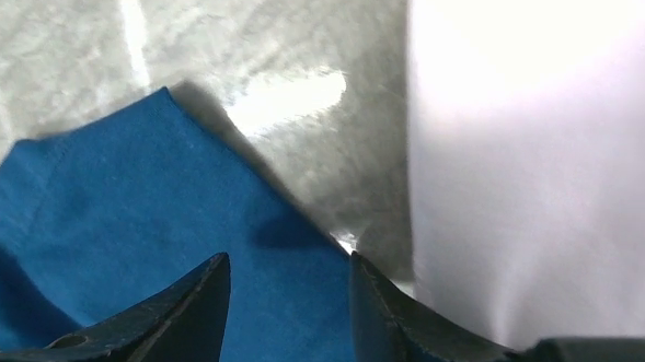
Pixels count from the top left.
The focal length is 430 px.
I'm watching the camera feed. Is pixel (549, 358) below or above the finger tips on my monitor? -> Below
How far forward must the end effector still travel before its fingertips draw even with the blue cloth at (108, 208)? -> 3.1 cm
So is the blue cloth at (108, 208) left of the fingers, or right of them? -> Left
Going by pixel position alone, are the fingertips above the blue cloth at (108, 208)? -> No
